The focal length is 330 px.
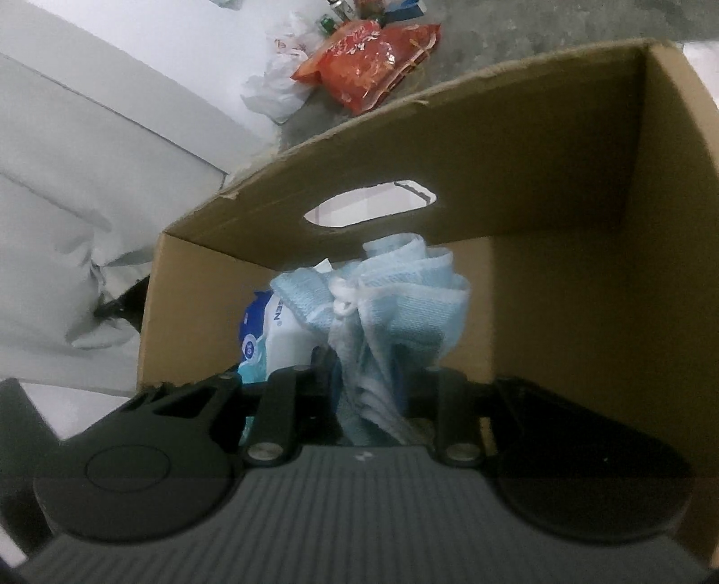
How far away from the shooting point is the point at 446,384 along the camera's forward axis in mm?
86

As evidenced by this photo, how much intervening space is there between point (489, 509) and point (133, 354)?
4.672 feet

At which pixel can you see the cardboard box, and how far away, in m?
[584,224], 0.142 m

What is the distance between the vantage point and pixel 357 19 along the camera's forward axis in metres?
1.035

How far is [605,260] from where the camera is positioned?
13.5cm

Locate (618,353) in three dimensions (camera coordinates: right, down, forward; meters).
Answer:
(0.118, 0.035, 0.123)

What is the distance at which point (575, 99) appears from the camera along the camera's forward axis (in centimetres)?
7.8

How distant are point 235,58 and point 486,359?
131.2cm

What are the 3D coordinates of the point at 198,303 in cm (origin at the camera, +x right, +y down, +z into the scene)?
(-11.0, 1.6, 20.5)

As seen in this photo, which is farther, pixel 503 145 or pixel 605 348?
pixel 605 348

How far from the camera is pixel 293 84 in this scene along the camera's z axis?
1007 millimetres

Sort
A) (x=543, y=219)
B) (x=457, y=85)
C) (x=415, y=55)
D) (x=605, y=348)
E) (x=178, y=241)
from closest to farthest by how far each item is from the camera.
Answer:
(x=457, y=85)
(x=605, y=348)
(x=543, y=219)
(x=178, y=241)
(x=415, y=55)

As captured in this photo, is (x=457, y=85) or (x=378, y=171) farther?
(x=378, y=171)

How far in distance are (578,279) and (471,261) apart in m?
0.060

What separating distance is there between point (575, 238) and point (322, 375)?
138 millimetres

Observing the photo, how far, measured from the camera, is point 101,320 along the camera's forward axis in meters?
1.045

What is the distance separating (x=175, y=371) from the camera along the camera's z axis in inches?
7.24

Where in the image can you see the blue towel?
(396,296)

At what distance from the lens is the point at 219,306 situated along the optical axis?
8.51 inches
